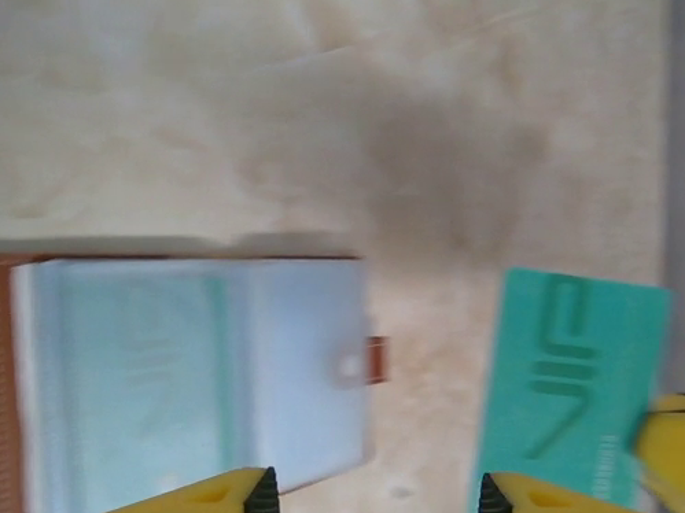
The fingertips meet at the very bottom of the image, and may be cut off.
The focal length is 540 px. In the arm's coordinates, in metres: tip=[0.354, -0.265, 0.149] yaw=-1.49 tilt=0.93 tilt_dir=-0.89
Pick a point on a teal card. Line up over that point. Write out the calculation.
Teal card: at (578, 346)
Going straight down, the gripper lands at: (103, 405)
Offset right in the picture ≈ 0.087 m
Offset up in the picture ≈ 0.022 m
Picture right, in the arm's axes = (cos(yaw), sin(yaw)) = (cos(-1.49), sin(-1.49)) = (0.081, -0.997)
Picture up, in the arm's axes = (-sin(yaw), cos(yaw)) = (0.997, 0.081)
Move = offset right * picture right + offset up * picture up = 0.087 * (0.081, -0.997) + 0.022 * (0.997, 0.081) = (0.029, -0.085) m
Goal = tip + move = (0.354, -0.265) + (0.029, -0.085) = (0.383, -0.350) m
Length of the move = sqrt(0.029^2 + (-0.085)^2) = 0.090 m
Lined up already (within 0.02 m)? 0.090 >= 0.02, so no
